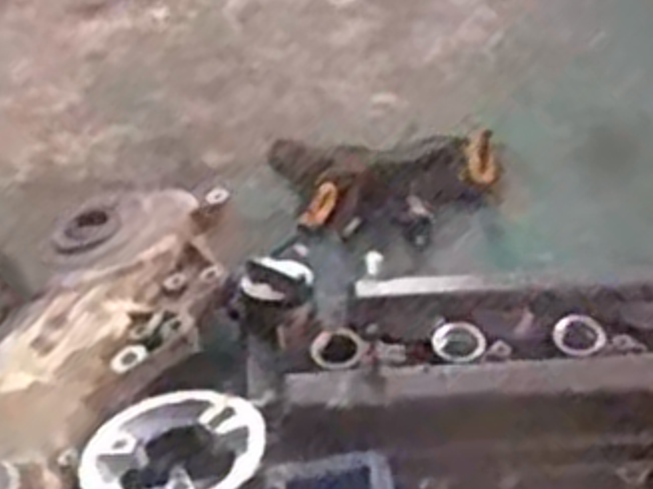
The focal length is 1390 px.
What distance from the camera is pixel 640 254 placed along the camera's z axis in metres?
1.09

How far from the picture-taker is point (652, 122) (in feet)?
3.89

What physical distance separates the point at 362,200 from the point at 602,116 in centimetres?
23.3

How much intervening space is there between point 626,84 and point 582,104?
4.4cm

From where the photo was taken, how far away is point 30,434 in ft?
3.12

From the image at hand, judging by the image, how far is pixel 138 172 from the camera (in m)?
1.14

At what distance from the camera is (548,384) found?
93.3 cm

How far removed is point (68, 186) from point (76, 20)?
0.805ft

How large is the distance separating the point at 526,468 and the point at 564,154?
1.091 feet

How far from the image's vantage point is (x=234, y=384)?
958mm

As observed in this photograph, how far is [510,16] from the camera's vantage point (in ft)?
4.20

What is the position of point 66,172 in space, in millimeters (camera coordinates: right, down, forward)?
(-218, -60, 1205)

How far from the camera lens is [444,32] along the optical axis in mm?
1268

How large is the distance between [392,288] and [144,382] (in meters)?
0.19

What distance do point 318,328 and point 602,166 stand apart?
1.075 feet

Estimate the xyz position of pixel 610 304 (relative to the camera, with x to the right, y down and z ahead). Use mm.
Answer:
(210, 44, 1012)

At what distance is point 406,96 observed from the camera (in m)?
1.22

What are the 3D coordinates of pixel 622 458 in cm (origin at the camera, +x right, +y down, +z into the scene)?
(20.5, 14.8, 94.1)
